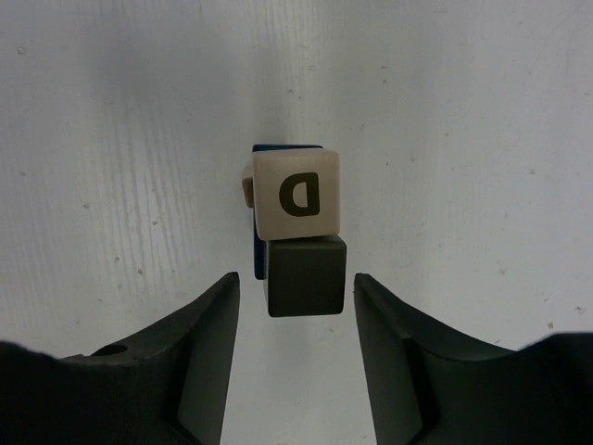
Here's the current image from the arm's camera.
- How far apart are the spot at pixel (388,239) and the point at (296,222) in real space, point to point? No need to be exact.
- 129 millimeters
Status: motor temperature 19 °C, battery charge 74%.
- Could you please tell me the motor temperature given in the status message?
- The motor temperature is 19 °C.
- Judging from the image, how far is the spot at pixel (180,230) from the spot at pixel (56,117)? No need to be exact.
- 91 millimeters
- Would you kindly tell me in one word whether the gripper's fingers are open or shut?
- Open
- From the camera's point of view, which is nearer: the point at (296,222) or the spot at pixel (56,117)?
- the point at (296,222)
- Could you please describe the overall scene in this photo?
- The photo looks down at a pale, slightly marked surface with a small cluster of blocks on it. One block is light beige with a dark letter D on its face, next to a dark grey-brown block, and parts of a dark blue object show behind them. Two black gripper fingers reach in from the bottom of the picture.
